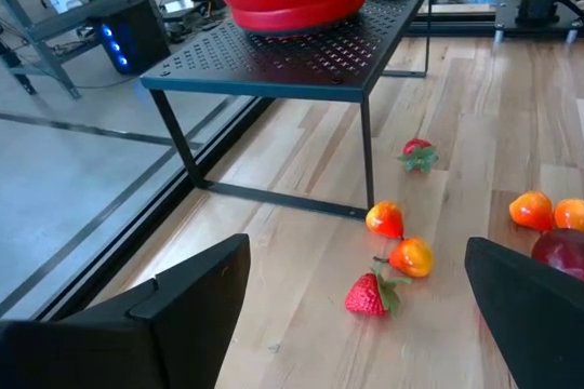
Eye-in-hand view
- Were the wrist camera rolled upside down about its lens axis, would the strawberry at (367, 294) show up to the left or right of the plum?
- Right.
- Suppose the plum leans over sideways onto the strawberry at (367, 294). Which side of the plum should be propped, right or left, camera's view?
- Left.
